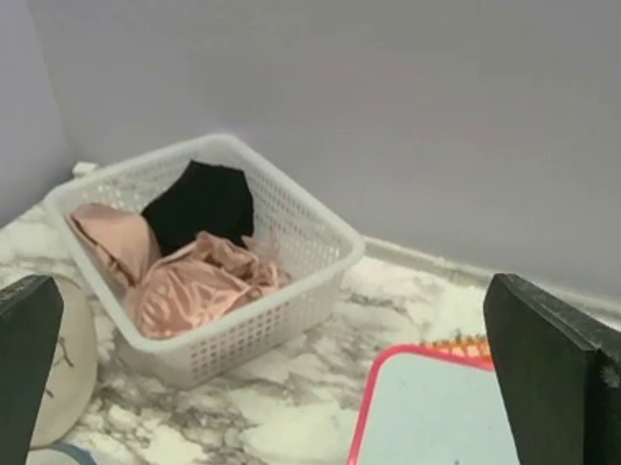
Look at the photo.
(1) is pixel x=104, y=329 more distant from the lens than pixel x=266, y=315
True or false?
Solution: True
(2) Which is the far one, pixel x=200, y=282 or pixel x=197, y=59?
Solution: pixel x=197, y=59
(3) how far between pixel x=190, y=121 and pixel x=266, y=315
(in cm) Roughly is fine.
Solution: 39
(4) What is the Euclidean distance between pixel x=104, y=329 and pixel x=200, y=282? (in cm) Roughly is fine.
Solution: 13
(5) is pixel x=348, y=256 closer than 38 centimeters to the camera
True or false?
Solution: False
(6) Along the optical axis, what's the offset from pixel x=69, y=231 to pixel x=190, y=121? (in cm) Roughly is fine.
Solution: 18
